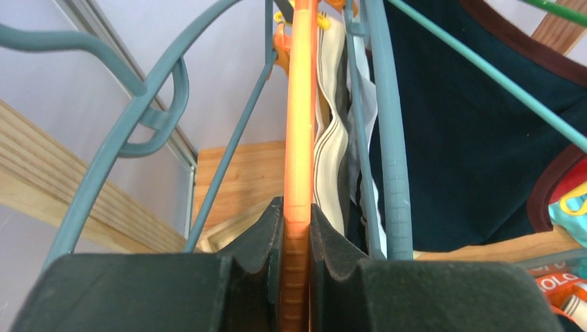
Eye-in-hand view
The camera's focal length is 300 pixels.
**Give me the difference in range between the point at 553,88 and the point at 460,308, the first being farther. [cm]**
25.5

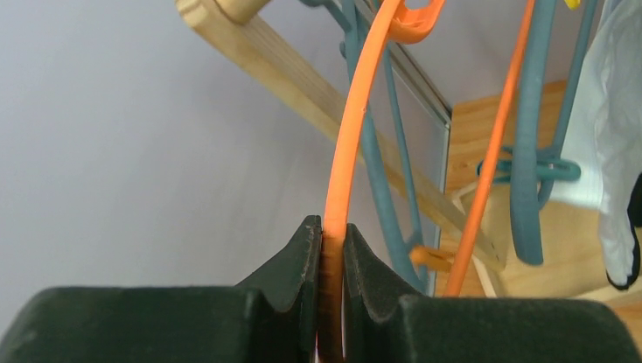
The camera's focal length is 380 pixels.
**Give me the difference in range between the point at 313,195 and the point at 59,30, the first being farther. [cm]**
19.5

